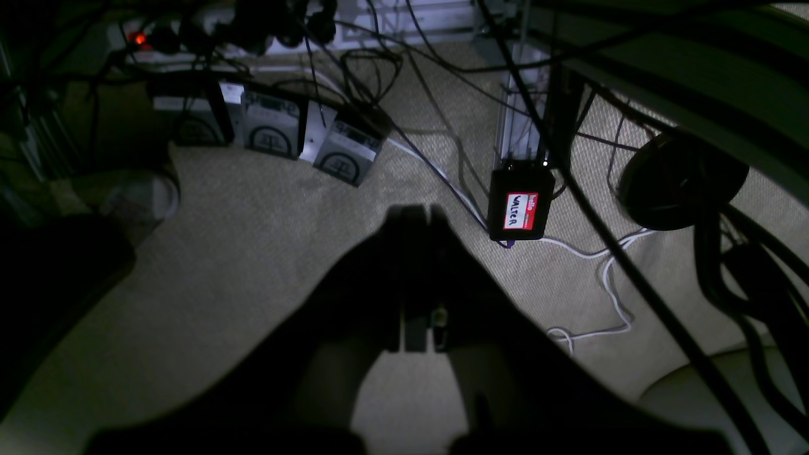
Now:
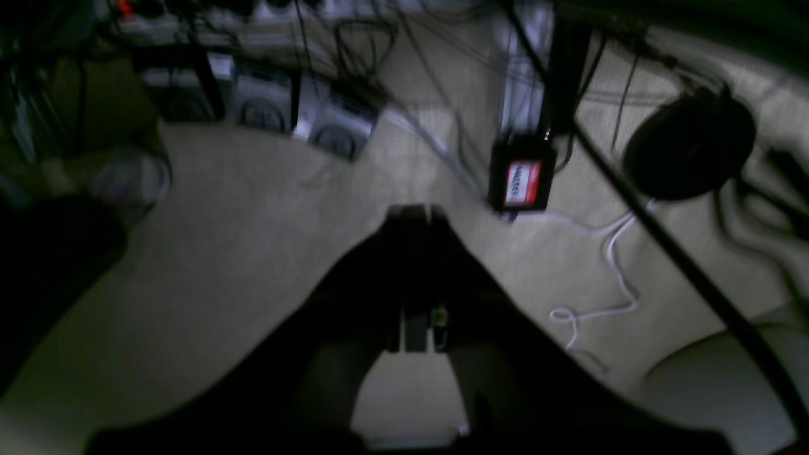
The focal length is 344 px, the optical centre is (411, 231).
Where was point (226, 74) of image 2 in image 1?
[237, 102]
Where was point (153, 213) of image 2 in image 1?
[160, 231]
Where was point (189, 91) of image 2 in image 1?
[201, 116]
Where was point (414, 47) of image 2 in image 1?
[418, 77]
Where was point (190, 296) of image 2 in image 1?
[191, 309]
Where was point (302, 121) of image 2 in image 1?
[308, 146]
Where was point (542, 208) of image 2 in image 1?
[540, 232]
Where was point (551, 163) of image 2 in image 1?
[549, 189]
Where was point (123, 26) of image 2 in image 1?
[138, 56]
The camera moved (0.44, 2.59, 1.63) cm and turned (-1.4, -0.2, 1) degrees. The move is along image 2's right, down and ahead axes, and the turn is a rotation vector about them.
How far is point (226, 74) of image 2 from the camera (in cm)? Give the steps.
Same point in image 1: (237, 102)
Lens distortion: small
Without the rotation = (237, 102) rotated by (1.4, 0.2, -1) degrees = (235, 96)
Parallax in y = 96 - 74 = 22 px
Pixels from centre = 96 - 231 = -135 px
Depth = (focal length × move down - pixels from centre × move ahead) / parallax = (344 × 2.59 - (-135) × 1.63) / 22 = (890.96 - (-220.05)) / 22 = 1111.01 / 22 = 50.5 cm
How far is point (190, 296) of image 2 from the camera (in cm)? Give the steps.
Same point in image 1: (191, 309)
Lens distortion: small
Without the rotation = (191, 309) rotated by (1.4, 0.2, -1) degrees = (195, 304)
Parallax in y = 304 - 296 = 8 px, too small to triangulate
Depth by eye ≈ 86.3 cm
